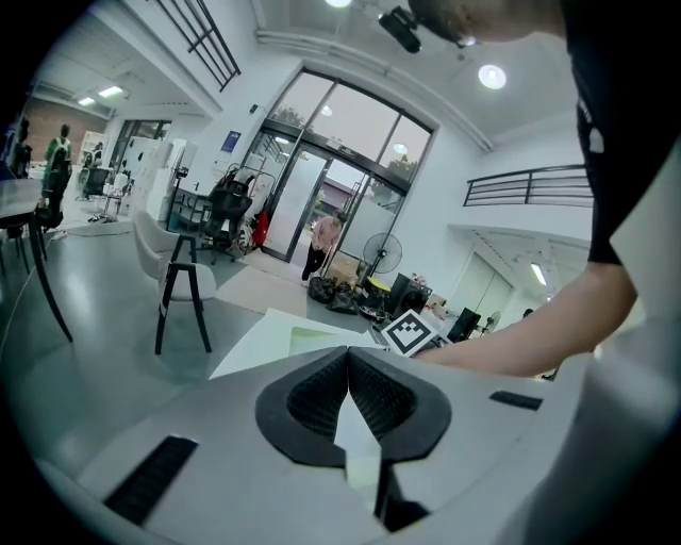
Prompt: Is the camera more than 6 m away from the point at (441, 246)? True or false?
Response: false

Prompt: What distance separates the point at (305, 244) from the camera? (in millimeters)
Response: about 3270 mm

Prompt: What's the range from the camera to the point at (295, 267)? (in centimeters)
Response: about 322.8 cm

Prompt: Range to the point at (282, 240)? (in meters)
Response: about 3.163 m

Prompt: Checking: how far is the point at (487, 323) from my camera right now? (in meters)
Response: about 4.019 m

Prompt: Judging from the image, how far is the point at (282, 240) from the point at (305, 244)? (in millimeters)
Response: about 495 mm

